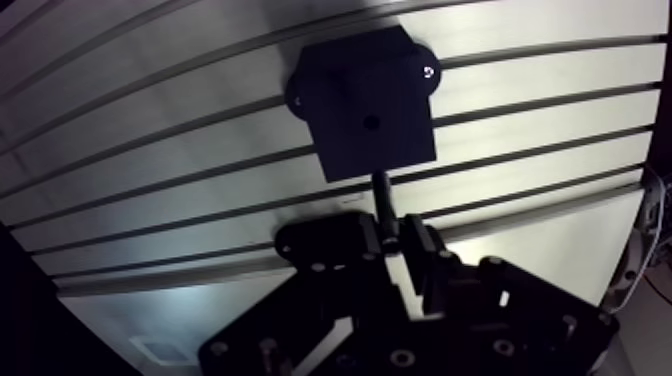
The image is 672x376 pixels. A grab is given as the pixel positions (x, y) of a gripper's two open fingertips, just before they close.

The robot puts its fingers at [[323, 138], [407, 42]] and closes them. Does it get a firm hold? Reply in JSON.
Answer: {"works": false, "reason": "too_narrow"}

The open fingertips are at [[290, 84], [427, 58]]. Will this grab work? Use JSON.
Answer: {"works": true}

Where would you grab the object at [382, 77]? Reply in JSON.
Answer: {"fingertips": [[300, 116], [432, 88]]}

